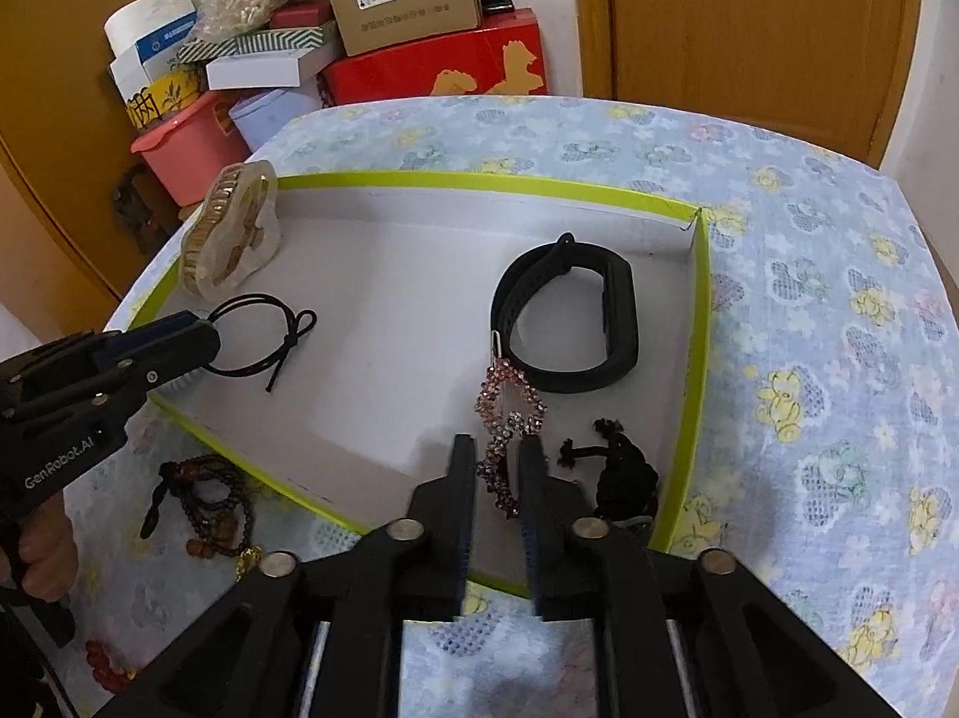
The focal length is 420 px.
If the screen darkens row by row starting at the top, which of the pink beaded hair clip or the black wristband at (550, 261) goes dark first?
the black wristband
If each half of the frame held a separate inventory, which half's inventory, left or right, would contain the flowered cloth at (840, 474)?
right
